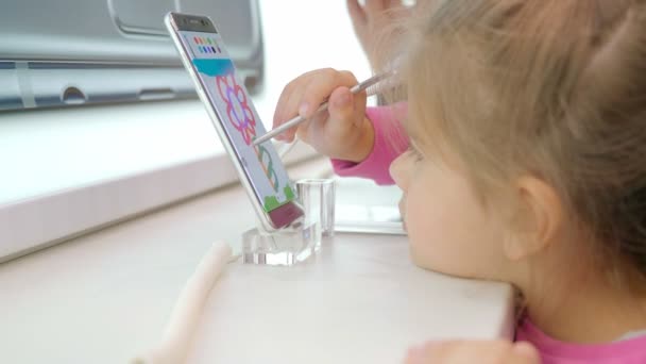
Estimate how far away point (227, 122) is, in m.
0.56
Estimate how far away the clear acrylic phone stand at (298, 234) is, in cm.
54.3
